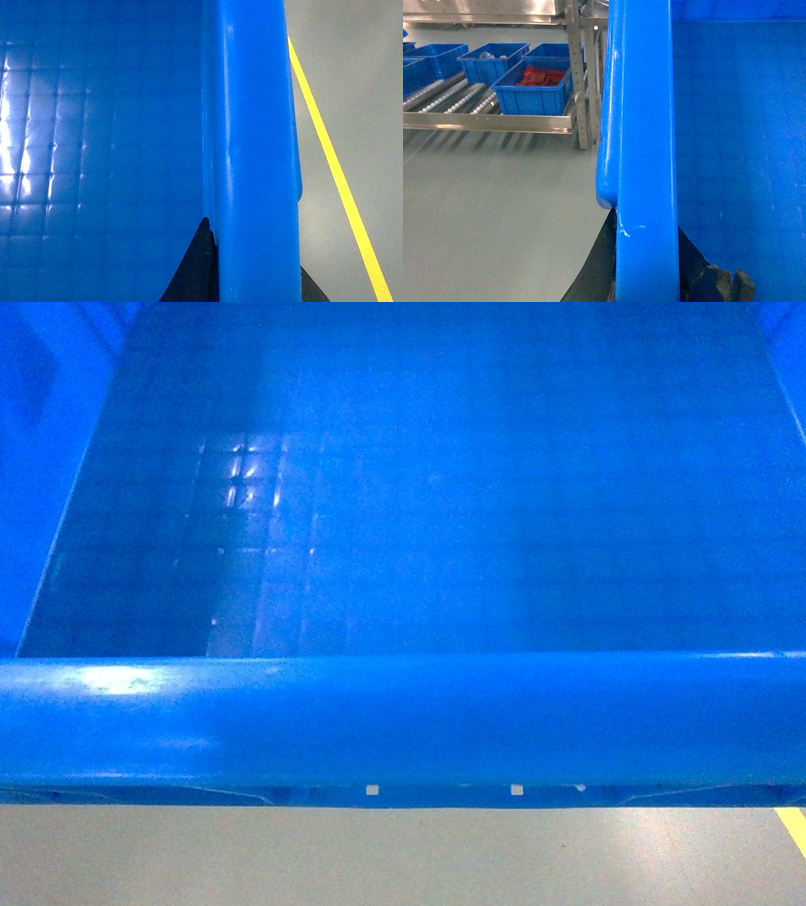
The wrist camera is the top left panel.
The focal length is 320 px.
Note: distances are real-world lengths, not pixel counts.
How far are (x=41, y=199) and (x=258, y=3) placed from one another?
20.7 centimetres

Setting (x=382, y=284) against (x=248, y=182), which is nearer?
(x=248, y=182)

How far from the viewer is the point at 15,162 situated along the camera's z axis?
9.12 inches

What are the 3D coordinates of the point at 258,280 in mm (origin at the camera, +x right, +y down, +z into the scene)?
(11, 26, 63)

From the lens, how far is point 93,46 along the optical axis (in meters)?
0.249

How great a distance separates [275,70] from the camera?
7.1 cm

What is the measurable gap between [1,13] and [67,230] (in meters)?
0.183

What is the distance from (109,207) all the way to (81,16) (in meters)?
0.155

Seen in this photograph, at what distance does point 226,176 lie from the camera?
2.68 inches

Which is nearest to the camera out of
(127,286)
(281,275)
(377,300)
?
(281,275)

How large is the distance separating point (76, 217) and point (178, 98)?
112 millimetres

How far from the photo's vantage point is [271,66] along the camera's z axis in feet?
0.233

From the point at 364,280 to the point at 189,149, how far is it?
1199mm

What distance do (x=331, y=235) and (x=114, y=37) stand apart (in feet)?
4.040

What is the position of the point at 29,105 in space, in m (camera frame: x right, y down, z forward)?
(-0.129, -0.034, 0.242)

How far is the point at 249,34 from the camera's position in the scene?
2.87 inches

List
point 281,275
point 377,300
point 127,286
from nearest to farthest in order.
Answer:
point 281,275
point 127,286
point 377,300

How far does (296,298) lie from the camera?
60 millimetres

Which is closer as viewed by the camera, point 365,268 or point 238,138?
point 238,138

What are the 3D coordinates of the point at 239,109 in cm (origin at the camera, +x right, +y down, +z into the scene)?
(0.8, -0.9, 6.9)

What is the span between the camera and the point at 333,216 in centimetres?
129.0

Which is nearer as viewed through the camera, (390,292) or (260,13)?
(260,13)

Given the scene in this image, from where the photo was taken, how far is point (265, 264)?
6.3cm
